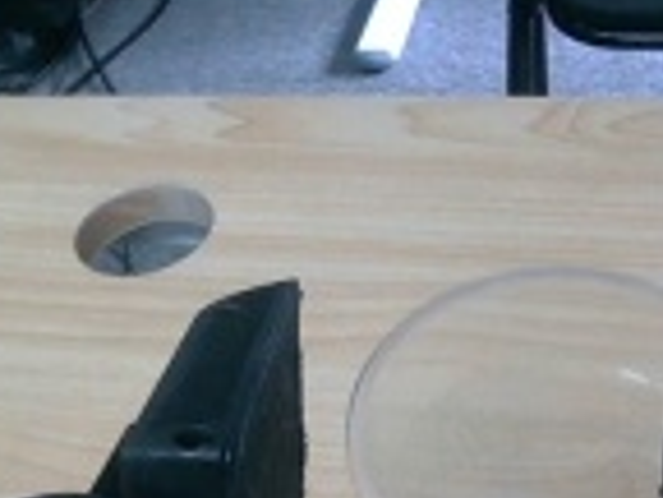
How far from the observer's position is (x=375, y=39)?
5.225 ft

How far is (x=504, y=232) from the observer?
1.091ft

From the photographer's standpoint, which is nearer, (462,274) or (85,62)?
(462,274)

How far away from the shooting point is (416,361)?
0.568ft

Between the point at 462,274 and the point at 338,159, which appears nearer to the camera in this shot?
the point at 462,274

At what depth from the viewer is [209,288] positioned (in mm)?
334

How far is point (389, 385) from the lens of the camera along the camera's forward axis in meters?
0.168

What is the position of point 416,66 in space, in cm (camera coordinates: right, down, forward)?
(13.5, -27.8, 156.7)

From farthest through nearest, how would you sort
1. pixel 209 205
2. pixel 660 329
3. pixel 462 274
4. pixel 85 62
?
pixel 85 62
pixel 209 205
pixel 462 274
pixel 660 329

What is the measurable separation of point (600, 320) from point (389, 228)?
0.167m

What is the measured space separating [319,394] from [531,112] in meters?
0.154

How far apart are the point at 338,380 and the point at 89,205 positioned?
13.6 cm

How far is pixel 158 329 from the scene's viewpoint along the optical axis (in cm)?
32.2

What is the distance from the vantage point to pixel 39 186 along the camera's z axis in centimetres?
39.3

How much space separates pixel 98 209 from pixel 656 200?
0.657ft

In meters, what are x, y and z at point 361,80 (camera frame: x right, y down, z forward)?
(0.050, -0.257, 1.572)

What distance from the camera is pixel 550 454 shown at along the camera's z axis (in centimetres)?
18.1

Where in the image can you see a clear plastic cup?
[499,440]
